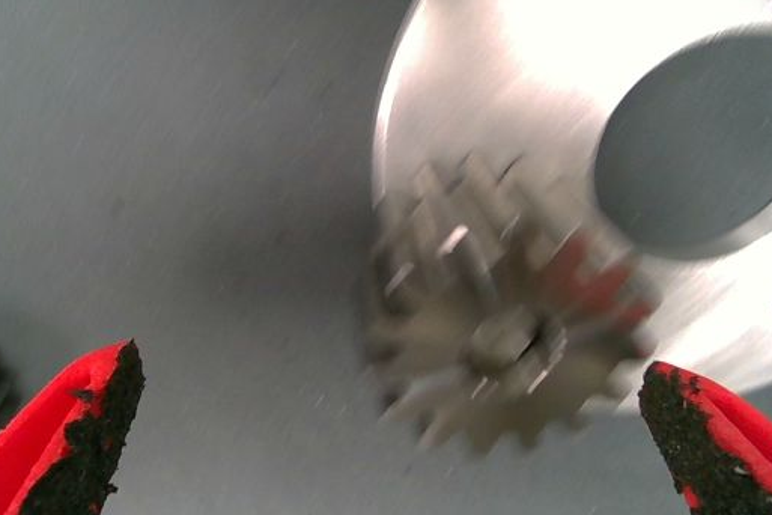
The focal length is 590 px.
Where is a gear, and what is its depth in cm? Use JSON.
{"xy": [504, 318], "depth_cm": 9.7}
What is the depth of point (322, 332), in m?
0.146
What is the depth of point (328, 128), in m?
0.120
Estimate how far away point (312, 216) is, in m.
0.130
